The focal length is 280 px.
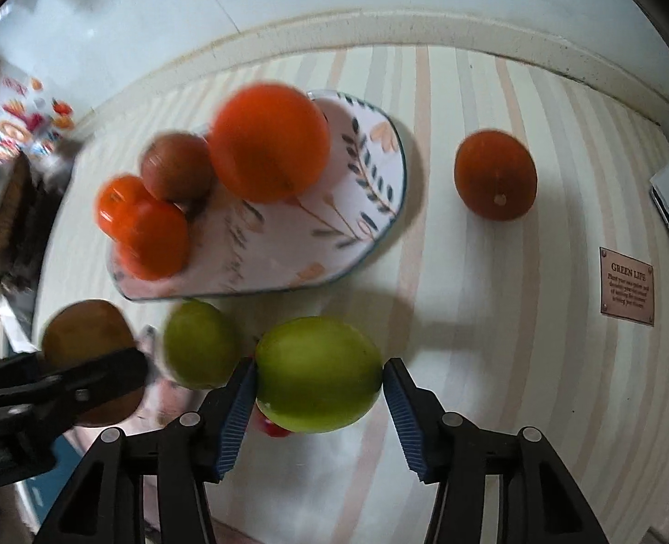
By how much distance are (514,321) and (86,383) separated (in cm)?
21.7

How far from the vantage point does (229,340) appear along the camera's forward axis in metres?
0.16

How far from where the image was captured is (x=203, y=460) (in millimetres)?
59

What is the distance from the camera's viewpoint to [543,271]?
5.91 inches

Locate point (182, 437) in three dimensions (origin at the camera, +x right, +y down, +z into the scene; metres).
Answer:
(-0.043, 0.047, 0.063)

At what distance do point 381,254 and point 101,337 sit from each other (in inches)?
6.51

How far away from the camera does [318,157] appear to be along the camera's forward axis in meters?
0.16

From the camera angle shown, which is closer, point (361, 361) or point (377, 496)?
point (361, 361)

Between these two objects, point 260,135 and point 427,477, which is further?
point 260,135

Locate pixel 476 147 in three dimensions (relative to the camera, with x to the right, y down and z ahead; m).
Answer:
(0.079, -0.070, 0.134)

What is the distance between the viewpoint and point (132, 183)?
0.653 feet

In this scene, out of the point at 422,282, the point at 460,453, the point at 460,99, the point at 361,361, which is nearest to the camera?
the point at 460,453

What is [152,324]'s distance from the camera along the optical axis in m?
0.22

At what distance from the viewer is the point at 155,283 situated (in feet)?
0.66

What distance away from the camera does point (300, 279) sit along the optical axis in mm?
165

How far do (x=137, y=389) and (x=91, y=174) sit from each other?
47.7 cm

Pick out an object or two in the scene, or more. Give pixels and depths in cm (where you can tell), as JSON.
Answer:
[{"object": "plate", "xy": [359, 199], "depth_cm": 18.2}, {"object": "green apple", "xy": [319, 373], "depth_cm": 10.7}, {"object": "loose orange", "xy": [495, 180], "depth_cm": 12.7}, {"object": "small brown label", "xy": [626, 283]}, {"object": "red cherry tomato", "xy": [273, 427]}]

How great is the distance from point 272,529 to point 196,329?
0.546 feet
